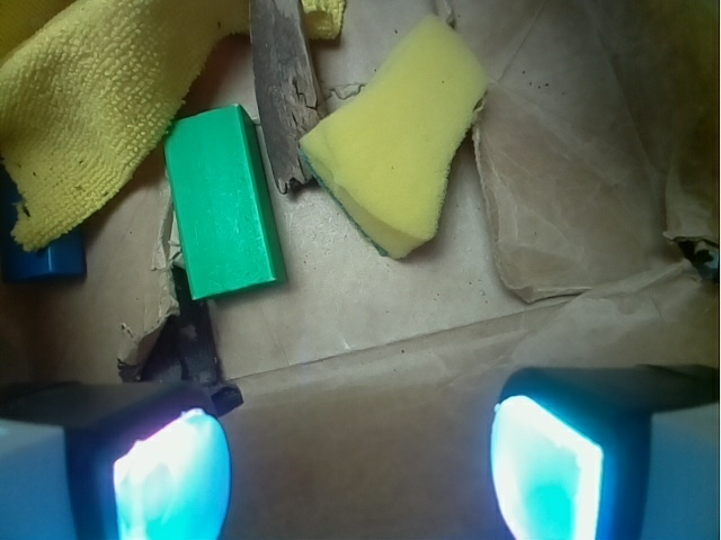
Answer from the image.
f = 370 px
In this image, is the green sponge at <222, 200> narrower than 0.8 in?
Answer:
nope
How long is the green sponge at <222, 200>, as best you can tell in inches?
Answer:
It comes to about 2.4 in.
